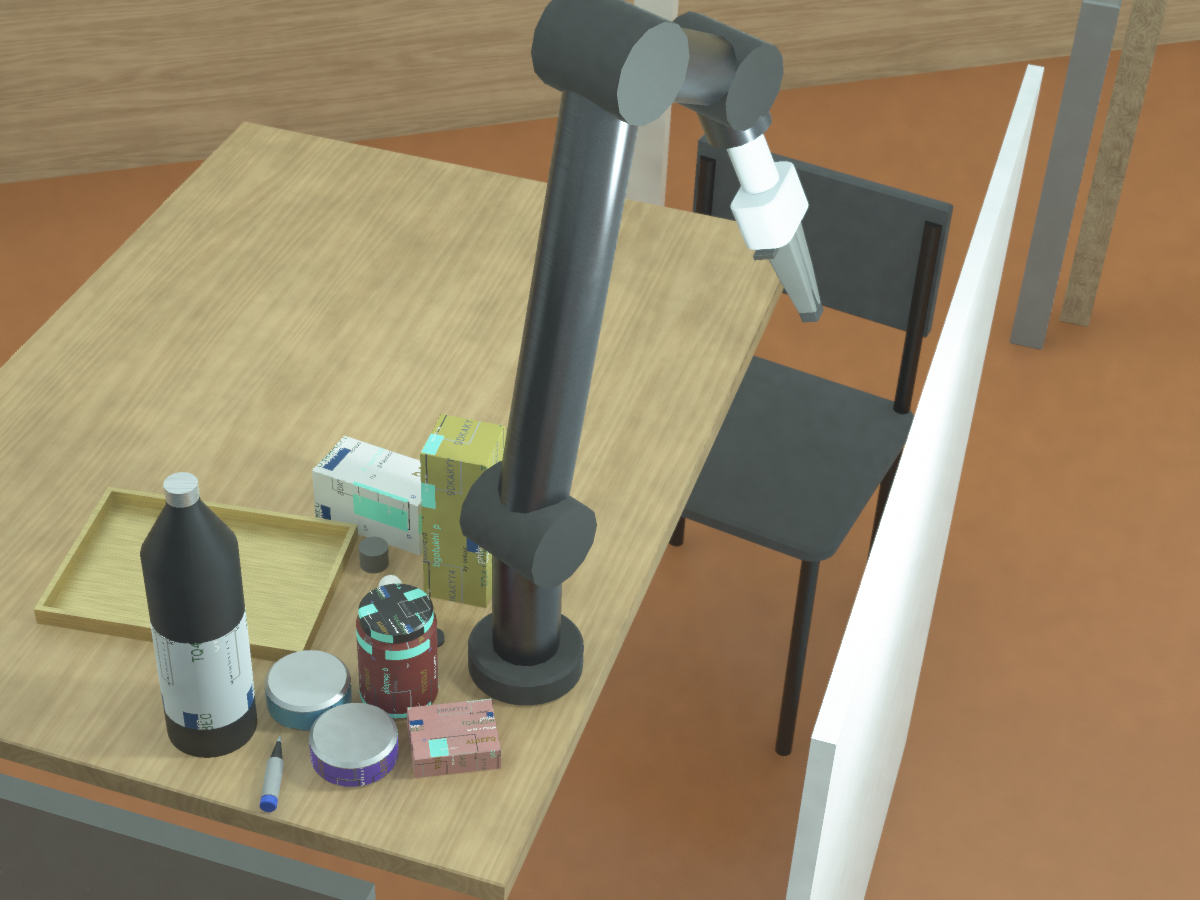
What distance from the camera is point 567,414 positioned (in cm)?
172.7

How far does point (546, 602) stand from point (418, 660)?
0.448ft

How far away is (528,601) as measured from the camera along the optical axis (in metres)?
1.841

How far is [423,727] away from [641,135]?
6.840 feet

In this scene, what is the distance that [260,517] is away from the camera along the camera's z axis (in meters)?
2.088

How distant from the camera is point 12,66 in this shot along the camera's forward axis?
425.1 centimetres

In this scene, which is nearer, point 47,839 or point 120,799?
point 47,839

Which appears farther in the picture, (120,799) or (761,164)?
(120,799)

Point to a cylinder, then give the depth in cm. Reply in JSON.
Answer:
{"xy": [373, 555], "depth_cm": 203.1}

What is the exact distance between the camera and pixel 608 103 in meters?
1.549

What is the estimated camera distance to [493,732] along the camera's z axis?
1.836m

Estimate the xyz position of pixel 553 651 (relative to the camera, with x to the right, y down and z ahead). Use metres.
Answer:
(-0.047, 0.203, 1.905)

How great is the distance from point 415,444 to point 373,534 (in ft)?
0.572

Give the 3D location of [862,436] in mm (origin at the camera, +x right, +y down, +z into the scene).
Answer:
(424, -22, 3047)

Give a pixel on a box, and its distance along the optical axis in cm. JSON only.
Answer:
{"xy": [442, 500], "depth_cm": 193.0}

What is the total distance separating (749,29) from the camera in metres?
4.782

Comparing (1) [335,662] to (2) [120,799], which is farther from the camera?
(2) [120,799]

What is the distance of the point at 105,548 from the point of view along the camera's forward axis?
6.747 feet

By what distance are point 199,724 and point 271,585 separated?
0.818 feet
